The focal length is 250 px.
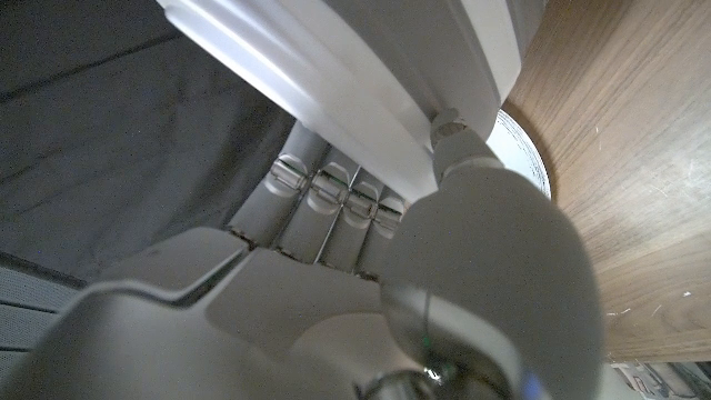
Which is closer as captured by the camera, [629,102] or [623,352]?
[629,102]

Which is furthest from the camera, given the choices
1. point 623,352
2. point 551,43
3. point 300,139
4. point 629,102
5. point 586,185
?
point 623,352

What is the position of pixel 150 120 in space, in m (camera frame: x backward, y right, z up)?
(-0.475, -0.403, 0.157)

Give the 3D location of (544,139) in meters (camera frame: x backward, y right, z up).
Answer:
(-0.301, 0.226, 0.078)

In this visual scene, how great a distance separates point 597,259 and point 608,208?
0.240 ft

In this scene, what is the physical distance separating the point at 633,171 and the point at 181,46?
2.125ft

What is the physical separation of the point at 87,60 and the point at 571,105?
666mm

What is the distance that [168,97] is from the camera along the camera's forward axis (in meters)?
0.47

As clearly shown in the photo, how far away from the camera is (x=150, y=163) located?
51.5cm

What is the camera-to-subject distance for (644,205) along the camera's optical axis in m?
0.25

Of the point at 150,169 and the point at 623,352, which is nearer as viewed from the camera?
the point at 623,352

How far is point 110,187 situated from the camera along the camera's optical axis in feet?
1.63

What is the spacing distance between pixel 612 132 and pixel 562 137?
0.143 ft

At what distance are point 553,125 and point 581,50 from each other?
2.85 inches

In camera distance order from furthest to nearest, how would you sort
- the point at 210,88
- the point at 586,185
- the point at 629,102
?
the point at 210,88, the point at 586,185, the point at 629,102

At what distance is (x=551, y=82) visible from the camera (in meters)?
0.27

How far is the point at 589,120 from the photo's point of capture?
25.5 cm

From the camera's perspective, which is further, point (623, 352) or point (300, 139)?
point (623, 352)

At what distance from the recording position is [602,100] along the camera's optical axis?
238mm

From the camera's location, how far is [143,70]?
1.386 feet

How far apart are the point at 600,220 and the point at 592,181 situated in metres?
0.05

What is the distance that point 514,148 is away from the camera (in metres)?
0.34

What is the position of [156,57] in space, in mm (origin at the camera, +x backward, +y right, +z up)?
(-419, -346, 238)
